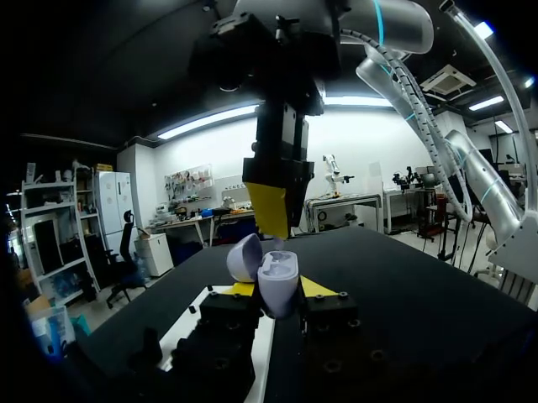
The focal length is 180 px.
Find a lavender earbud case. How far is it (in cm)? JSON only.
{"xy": [277, 281], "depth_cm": 9.4}
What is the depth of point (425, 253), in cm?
30.7
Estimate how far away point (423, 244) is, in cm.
187.7
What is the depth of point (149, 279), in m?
2.008
